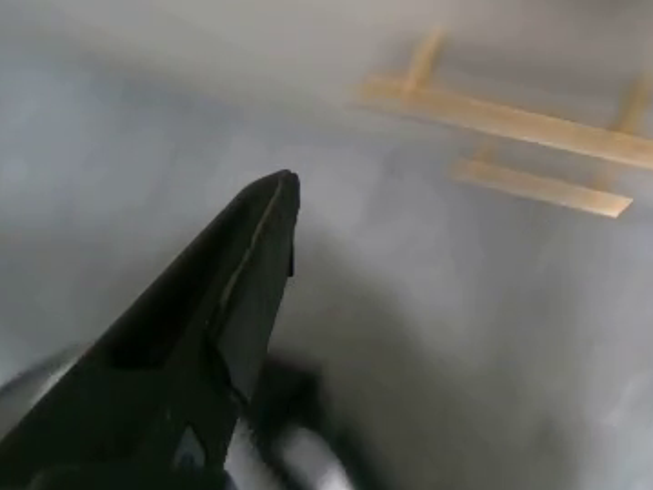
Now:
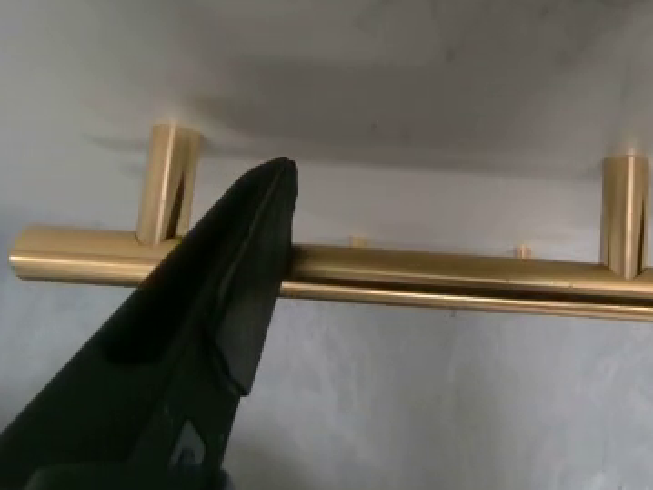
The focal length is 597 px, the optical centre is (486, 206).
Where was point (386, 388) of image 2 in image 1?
[482, 273]
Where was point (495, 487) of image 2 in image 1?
[552, 364]
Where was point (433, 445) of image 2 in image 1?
[510, 322]
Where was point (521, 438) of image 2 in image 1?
[578, 331]
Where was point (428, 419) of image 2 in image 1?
[510, 302]
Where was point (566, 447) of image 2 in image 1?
[613, 346]
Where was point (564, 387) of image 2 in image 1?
[620, 299]
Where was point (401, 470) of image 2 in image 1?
[483, 336]
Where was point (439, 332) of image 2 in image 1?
[530, 238]
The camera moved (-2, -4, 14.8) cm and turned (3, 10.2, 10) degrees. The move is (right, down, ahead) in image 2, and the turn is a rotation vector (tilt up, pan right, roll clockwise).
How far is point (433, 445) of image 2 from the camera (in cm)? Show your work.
In image 1: (510, 322)
Lens distortion: small
With the camera's turn undone = (510, 322) rotated by (-3, -10.2, -10) degrees = (426, 359)
Parallax in y = 359 - 445 = -86 px
Pixels from centre = 359 - 206 = 153 px
Depth = (focal length · move down - pixels from centre · move ahead) / parallax = (597 · (-4) - 153 · 14.8) / (-86) = (-2388 - 2264.4) / (-86) = -4652.4 / (-86) = 54.1 cm
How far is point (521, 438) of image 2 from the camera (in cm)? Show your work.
In image 1: (578, 331)
Lens distortion: small
With the camera's turn undone = (578, 331) rotated by (-3, -10.2, -10) degrees = (495, 353)
Parallax in y = 353 - 438 = -85 px
Pixels from centre = 353 - 206 = 147 px
Depth = (focal length · move down - pixels from centre · move ahead) / parallax = (597 · (-4) - 147 · 14.8) / (-85) = (-2388 - 2175.6) / (-85) = -4563.6 / (-85) = 53.7 cm
